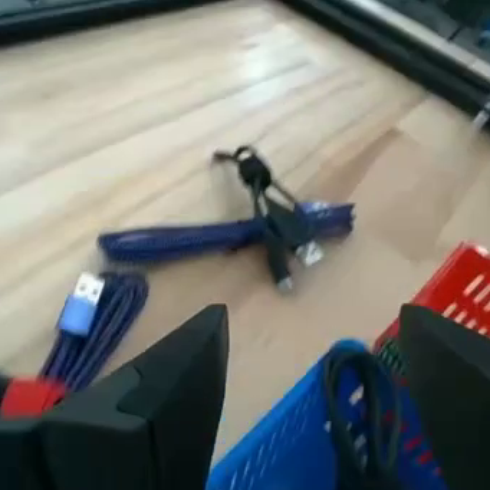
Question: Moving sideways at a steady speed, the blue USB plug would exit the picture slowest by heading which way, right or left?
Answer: right

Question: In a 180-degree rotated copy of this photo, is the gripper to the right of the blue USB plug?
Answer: no

